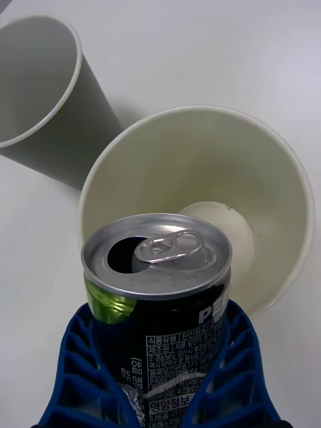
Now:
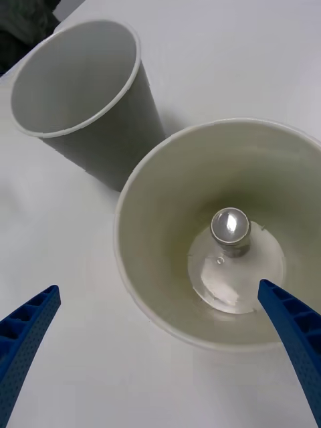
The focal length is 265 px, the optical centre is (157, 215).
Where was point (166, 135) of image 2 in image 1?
[124, 127]
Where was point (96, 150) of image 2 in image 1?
[52, 153]
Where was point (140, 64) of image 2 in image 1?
[83, 60]
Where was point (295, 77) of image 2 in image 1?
[241, 54]
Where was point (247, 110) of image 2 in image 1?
[199, 92]
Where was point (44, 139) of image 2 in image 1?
out of view
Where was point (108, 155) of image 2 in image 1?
[66, 157]
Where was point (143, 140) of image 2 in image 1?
[99, 137]
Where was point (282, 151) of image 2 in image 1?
[231, 133]
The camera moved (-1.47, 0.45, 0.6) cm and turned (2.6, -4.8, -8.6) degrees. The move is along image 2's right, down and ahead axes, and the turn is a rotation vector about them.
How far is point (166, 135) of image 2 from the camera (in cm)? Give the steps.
Match in image 1: (124, 127)
Lens distortion: small
With the camera's turn undone = (124, 127) rotated by (-2.6, 4.8, 8.6) degrees = (159, 138)
Shift in x = 159 − 166 = -7 px, too small to triangulate
Depth by eye ≈ 54.7 cm
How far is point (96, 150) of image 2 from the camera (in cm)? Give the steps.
Match in image 1: (52, 153)
Lens distortion: small
With the camera's turn undone = (52, 153) rotated by (-2.6, 4.8, 8.6) degrees = (87, 154)
Shift in x = 87 − 96 = -9 px, too small to triangulate
Depth by eye ≈ 37.8 cm
